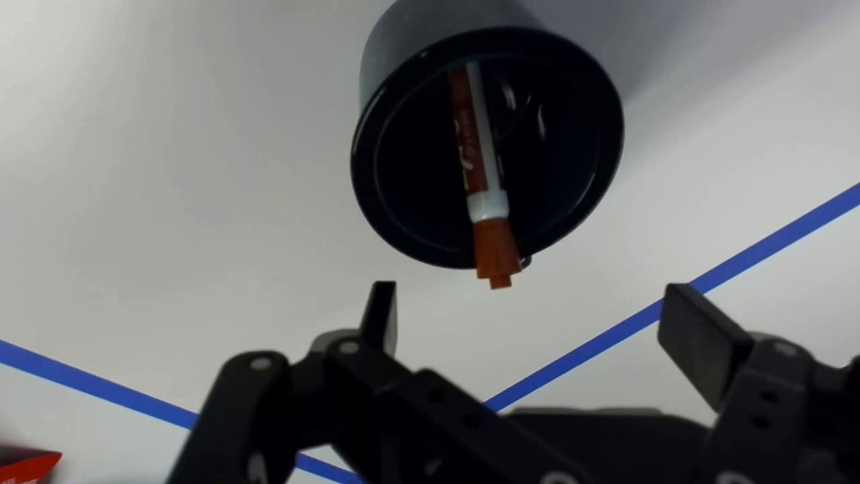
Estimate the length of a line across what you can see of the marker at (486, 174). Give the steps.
True span ≈ 1.7 cm
Endpoints: (463, 179), (502, 172)
Apparent span = √((502 - 463)² + (179 - 172)²) = 40 px
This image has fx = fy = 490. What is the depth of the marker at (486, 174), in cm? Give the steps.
Distance = focal length × true span / apparent span = 490 × 1.7 / 40 = 20.8 cm
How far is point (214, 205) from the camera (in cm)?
28.7
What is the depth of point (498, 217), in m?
0.204
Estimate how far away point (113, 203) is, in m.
0.277
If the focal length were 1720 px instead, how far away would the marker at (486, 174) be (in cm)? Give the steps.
Distance = focal length × true span / apparent span = 1720 × 1.7 / 40 = 73.1 cm
